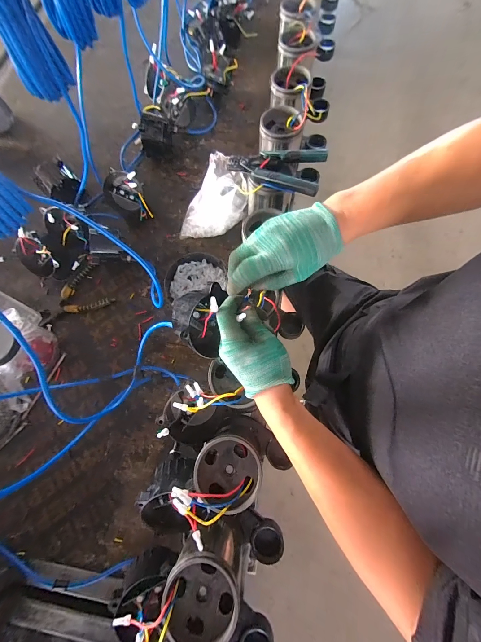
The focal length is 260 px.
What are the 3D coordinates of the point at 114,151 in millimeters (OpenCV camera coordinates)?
(-385, -516, 779)

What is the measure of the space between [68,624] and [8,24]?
86.3 centimetres

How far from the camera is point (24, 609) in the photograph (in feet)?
1.420

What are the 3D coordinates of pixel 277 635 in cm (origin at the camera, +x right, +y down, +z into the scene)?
(14.2, 120.8, 98.3)

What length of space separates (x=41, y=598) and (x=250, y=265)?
0.660 metres

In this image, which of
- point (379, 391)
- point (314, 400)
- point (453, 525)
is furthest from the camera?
point (314, 400)

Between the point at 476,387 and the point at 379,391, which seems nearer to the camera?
the point at 476,387

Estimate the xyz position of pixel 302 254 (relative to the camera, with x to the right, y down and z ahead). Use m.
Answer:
(0.071, -0.076, 0.292)

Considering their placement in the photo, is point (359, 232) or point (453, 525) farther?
point (359, 232)

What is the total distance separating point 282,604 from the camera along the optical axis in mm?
1072

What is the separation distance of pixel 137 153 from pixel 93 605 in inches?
40.20

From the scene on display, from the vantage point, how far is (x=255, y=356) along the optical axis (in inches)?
11.87

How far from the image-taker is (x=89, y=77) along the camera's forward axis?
2.550ft

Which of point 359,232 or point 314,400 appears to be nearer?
point 359,232

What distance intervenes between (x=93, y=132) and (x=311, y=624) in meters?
2.015

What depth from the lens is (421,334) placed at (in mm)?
258

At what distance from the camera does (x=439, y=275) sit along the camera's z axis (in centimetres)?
35.6

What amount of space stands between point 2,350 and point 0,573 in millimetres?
360

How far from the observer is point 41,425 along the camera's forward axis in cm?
53.3

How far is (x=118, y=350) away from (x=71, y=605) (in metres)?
0.443

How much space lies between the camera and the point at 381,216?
11.88 inches

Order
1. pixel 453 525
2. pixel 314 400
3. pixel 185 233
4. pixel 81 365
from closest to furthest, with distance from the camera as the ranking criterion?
pixel 453 525
pixel 314 400
pixel 81 365
pixel 185 233

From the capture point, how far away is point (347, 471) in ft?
0.916
